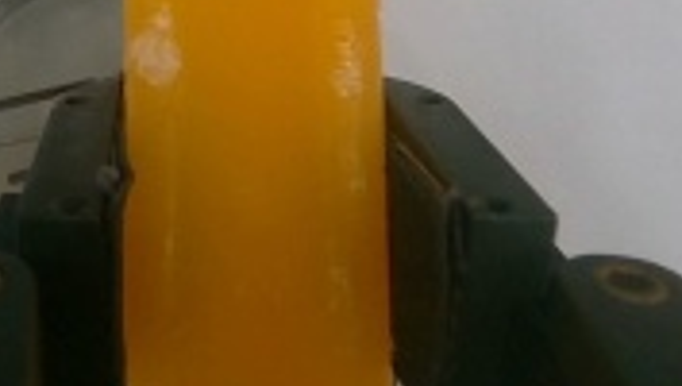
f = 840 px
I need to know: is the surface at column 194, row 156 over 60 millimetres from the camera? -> Yes
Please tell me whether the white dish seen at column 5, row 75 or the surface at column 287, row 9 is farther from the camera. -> The white dish seen at column 5, row 75
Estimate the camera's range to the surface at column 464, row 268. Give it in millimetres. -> Roughly 81 millimetres
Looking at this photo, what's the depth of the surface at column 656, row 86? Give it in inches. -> Roughly 10.0 inches
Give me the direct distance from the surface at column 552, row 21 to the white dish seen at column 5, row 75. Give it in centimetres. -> Roughly 15.5 centimetres
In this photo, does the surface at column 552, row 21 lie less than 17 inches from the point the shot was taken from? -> Yes
